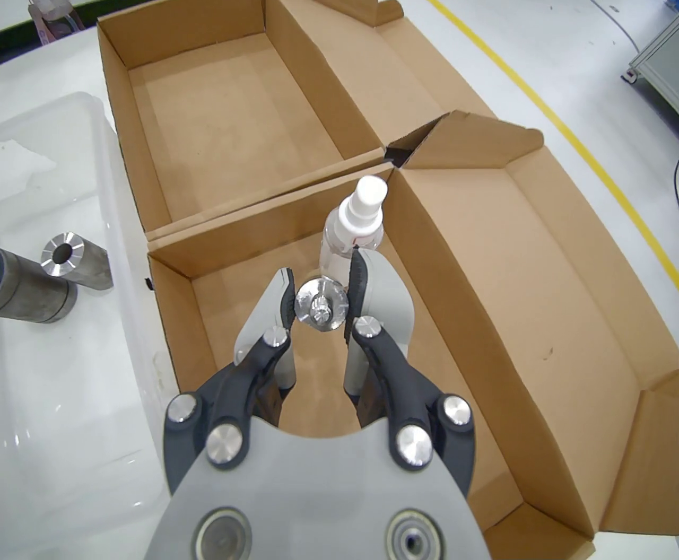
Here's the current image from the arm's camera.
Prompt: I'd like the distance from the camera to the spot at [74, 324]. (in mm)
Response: 227 millimetres.

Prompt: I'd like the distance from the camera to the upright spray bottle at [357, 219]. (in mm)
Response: 139 millimetres.

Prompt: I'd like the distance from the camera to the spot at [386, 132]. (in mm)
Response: 236 millimetres.

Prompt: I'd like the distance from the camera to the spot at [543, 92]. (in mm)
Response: 1352 millimetres.

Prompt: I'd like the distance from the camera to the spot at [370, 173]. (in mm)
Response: 215 millimetres.

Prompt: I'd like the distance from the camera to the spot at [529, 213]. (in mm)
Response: 296 millimetres.

